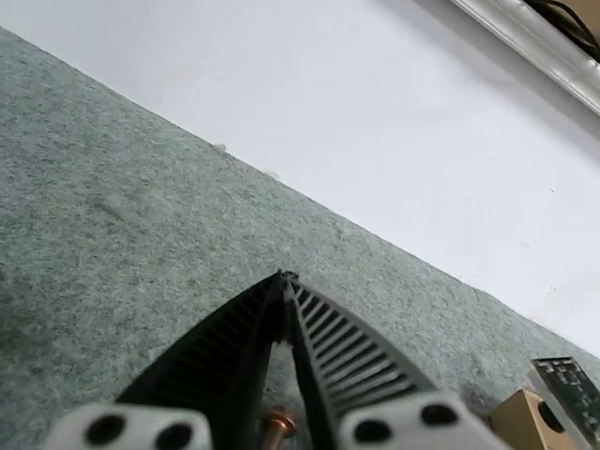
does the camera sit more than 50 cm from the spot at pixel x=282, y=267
No.
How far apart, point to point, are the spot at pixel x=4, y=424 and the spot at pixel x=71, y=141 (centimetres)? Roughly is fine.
Roughly 22 cm in a straight line.
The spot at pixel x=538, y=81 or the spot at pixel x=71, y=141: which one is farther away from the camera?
Looks like the spot at pixel x=538, y=81.
